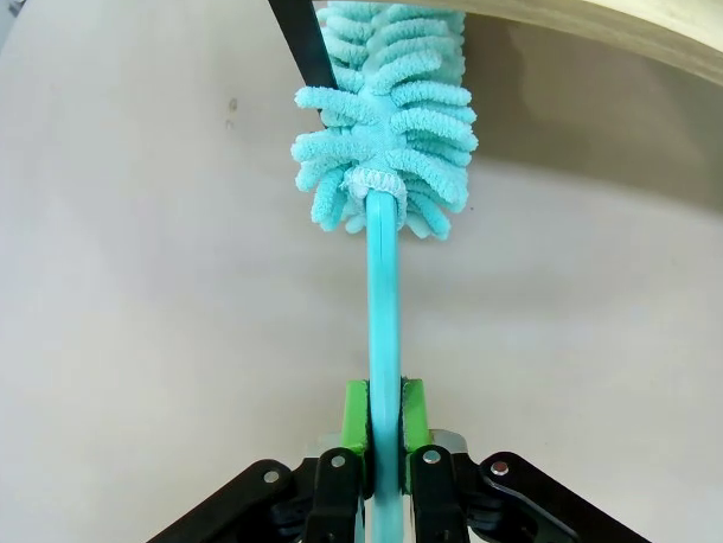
For pixel (205, 408) versus pixel (369, 462), the deeper object is pixel (205, 408).
Looking through the camera, pixel (7, 355) is about 258 mm away.
From the lens, pixel (65, 332) is about 252 mm away.
The distance from the camera to pixel (107, 535) comes out to 239 mm.
Pixel (32, 381) sits 254 mm from the camera.
Along the camera's viewing axis, pixel (74, 77) is 269 mm out.
